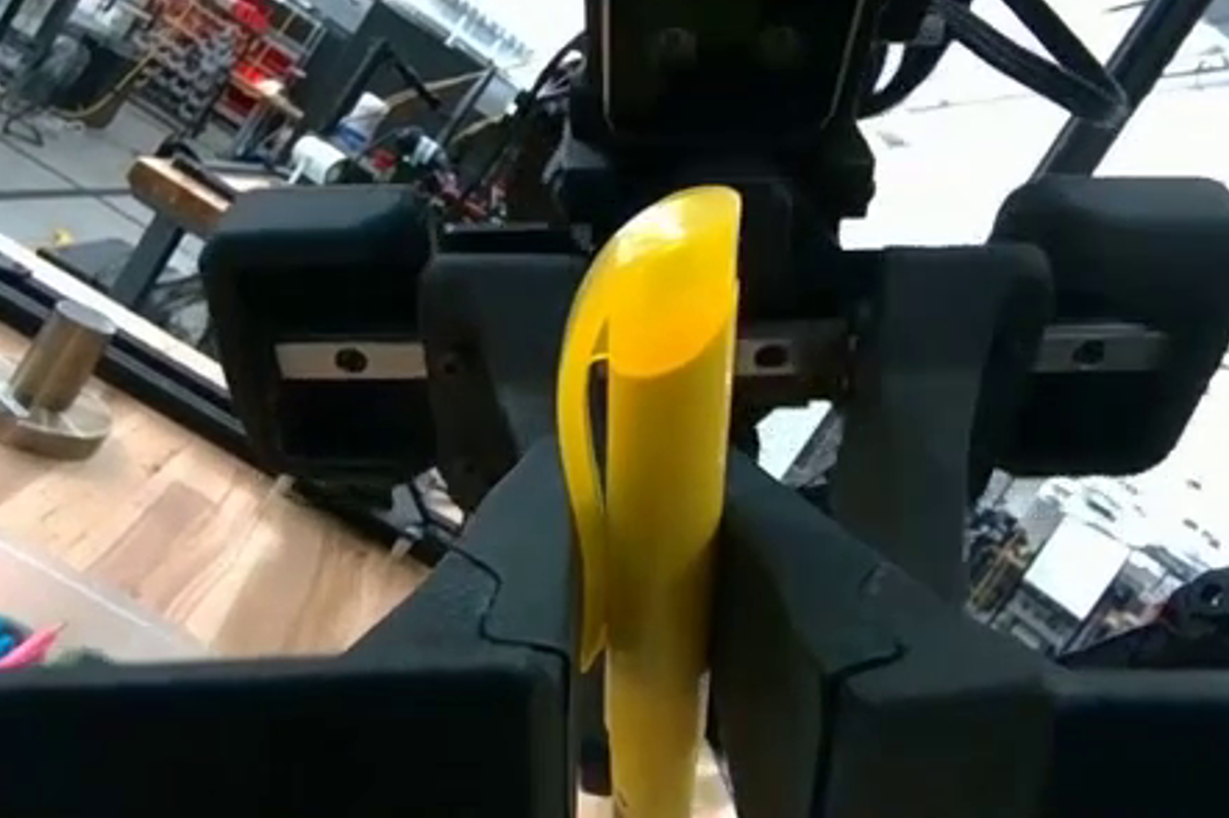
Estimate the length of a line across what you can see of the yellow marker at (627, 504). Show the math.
Real size ≈ 1.4 cm
Endpoints: (574, 501), (718, 510)
Size in pixels = √((718 - 574)² + (510 - 501)²) = 144 px
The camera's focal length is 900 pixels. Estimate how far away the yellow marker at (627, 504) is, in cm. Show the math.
Distance from the camera = focal length · real size / size in pixels = 900 · 1.4 / 144 = 8.8 cm
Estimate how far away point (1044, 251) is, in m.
0.16
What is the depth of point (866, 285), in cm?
16.4
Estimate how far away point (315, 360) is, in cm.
17.3
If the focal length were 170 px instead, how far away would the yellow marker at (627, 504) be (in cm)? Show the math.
Distance from the camera = focal length · real size / size in pixels = 170 · 1.4 / 144 = 1.7 cm
